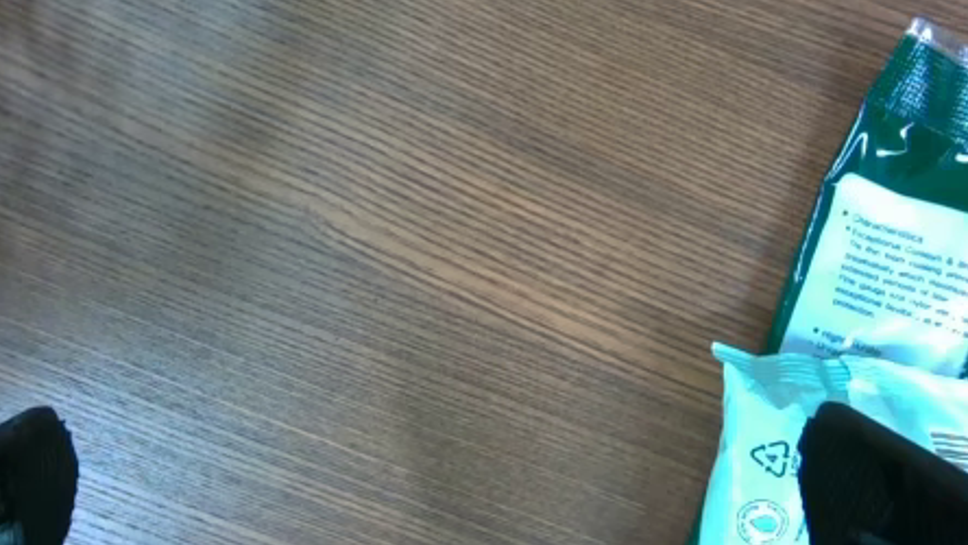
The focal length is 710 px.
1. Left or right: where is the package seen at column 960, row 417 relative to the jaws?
right
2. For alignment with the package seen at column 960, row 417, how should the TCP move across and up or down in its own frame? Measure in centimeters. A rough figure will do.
right by 14 cm, down by 6 cm
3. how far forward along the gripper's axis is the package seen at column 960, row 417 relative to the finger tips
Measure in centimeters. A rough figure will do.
7 cm
